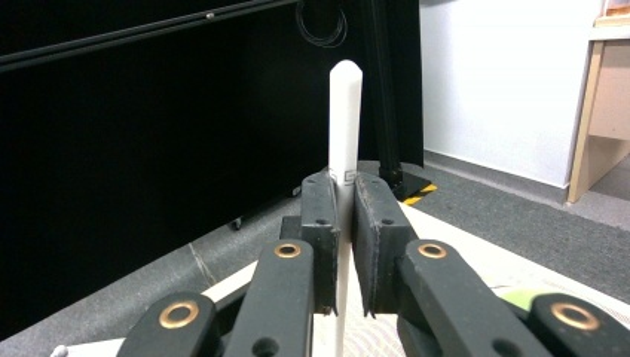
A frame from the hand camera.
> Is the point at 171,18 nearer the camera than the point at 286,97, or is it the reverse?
point at 171,18
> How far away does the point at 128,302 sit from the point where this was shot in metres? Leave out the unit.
1.40
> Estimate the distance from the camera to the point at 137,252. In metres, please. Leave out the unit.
1.40
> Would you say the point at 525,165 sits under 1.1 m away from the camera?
nope
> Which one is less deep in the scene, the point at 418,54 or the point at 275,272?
point at 275,272
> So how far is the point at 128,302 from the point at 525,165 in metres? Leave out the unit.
1.88
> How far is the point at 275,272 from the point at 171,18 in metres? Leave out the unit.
1.31
